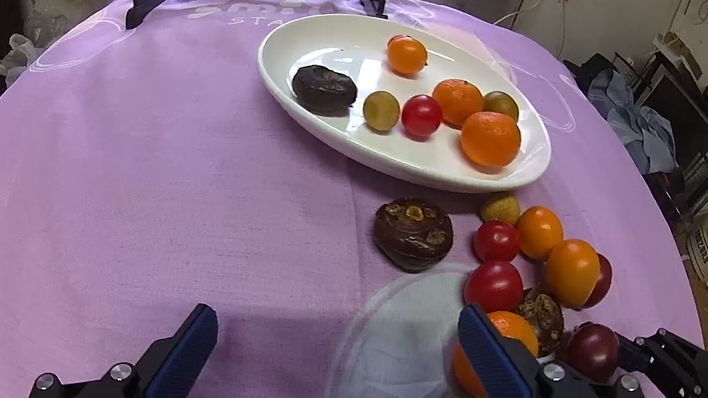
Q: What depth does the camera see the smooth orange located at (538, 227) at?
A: The smooth orange located at (538, 227) is at a depth of 16.4 centimeters.
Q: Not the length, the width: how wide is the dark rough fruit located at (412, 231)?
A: The dark rough fruit located at (412, 231) is roughly 4.2 centimeters across.
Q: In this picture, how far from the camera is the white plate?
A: Looking through the camera, the white plate is about 28.2 centimeters away.
